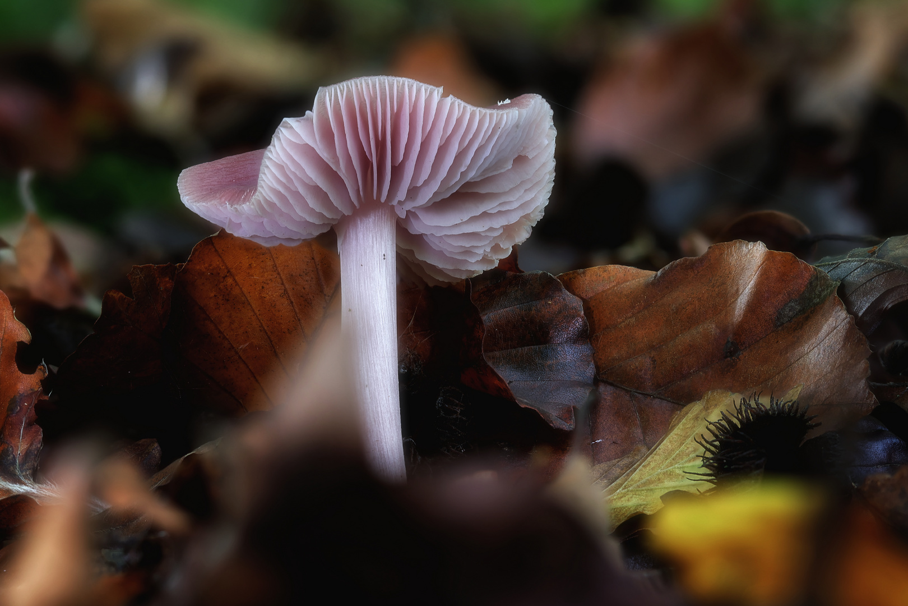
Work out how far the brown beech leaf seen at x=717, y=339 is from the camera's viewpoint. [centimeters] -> 13.0 cm
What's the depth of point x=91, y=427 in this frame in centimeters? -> 12.7 cm
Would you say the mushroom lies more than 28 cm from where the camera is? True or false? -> false
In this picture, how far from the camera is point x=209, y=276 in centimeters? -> 13.0 cm
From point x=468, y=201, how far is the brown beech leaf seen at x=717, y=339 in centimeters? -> 4.2 cm
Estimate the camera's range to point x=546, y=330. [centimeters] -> 13.7 cm
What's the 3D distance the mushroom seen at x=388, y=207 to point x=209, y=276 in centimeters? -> 2.9 cm
